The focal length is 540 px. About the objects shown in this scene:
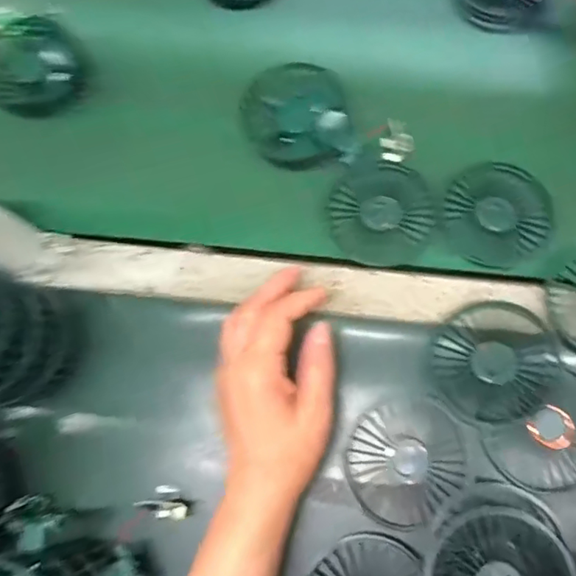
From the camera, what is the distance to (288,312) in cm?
37.0

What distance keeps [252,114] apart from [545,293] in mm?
275

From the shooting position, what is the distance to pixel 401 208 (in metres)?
0.421

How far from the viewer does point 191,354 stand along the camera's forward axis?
0.488m

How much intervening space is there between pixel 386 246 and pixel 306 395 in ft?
0.446

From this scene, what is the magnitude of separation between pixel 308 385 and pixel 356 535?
0.350 feet

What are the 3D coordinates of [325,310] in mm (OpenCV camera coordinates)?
(31, 16, 405)

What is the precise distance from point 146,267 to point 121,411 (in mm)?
115

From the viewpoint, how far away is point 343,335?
1.344ft

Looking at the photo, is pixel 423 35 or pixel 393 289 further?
pixel 423 35

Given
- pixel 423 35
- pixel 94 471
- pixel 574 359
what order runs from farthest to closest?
pixel 423 35, pixel 94 471, pixel 574 359

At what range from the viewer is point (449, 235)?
0.407 meters

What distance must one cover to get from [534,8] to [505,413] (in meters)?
0.356

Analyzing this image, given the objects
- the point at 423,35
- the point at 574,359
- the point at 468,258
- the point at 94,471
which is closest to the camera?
the point at 574,359

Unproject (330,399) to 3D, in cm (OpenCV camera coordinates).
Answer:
(3.1, 7.3, 36.3)

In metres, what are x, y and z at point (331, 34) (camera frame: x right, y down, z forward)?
(0.054, -0.290, 0.609)

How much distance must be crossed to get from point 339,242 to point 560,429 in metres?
0.209

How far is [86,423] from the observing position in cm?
44.6

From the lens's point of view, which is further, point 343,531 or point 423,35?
point 423,35

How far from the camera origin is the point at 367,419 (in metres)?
0.386

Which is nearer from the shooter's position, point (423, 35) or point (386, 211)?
point (386, 211)

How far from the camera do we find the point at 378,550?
1.173 ft

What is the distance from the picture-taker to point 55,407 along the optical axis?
0.433 m
